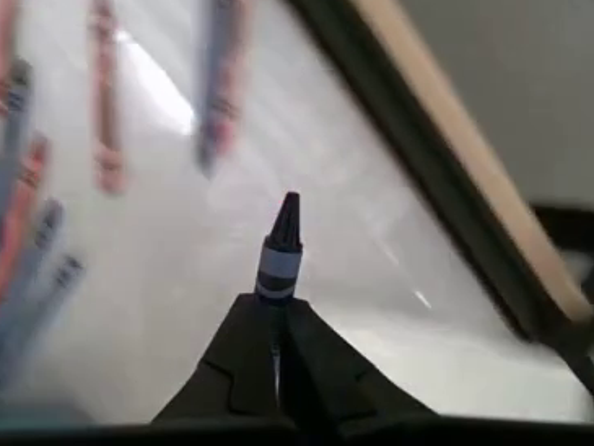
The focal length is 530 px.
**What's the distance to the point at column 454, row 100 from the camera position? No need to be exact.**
approx. 27 centimetres

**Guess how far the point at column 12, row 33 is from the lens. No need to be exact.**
approx. 22 centimetres

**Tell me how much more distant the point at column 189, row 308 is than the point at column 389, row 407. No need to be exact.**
approx. 19 centimetres

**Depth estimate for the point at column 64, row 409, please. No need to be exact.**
approx. 25 centimetres

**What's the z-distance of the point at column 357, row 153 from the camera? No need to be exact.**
approx. 27 centimetres

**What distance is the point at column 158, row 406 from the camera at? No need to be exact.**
approx. 26 centimetres

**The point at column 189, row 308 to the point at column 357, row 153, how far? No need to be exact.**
approx. 11 centimetres

